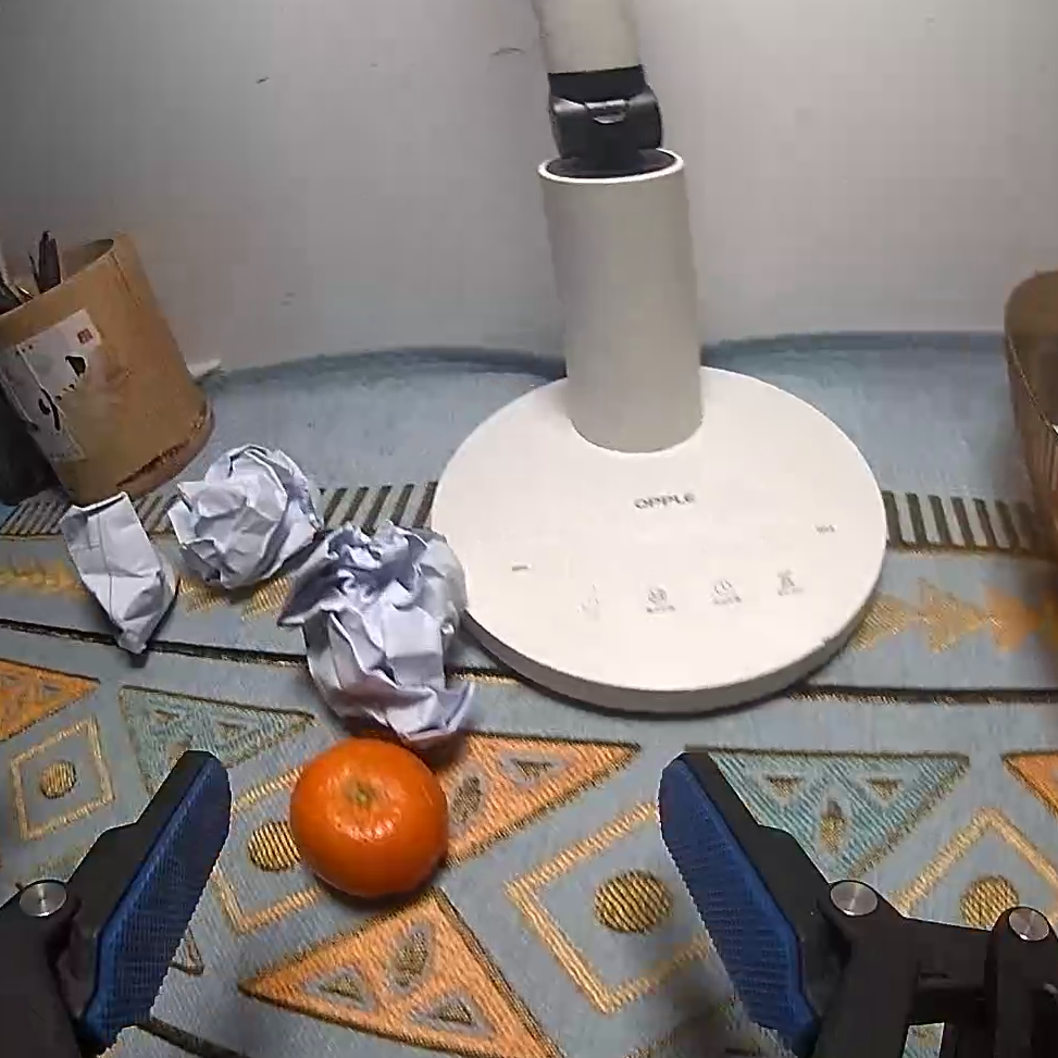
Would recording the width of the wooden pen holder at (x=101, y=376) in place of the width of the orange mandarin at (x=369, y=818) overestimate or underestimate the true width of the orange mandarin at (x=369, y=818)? overestimate
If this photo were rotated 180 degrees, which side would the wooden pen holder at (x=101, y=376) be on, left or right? right
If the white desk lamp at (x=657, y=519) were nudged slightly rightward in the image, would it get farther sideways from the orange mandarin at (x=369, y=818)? yes
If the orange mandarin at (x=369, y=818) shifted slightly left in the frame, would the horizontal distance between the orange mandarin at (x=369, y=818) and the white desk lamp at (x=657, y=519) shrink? no
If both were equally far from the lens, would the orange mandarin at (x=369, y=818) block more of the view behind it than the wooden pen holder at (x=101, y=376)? no
